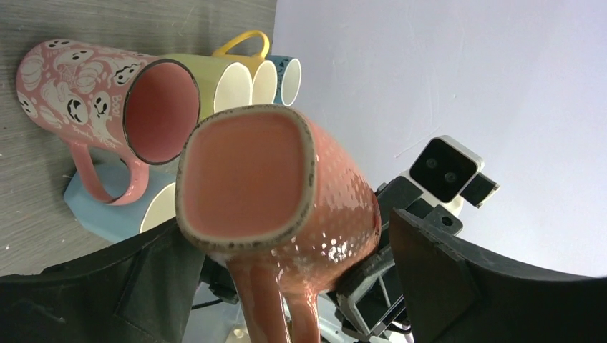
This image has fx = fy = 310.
Horizontally, the pink mug seen at <110, 96> is offset from the gripper to the left.
The forward offset of the pink mug seen at <110, 96> from the gripper's fingertips along the gripper's axis is 10 cm.
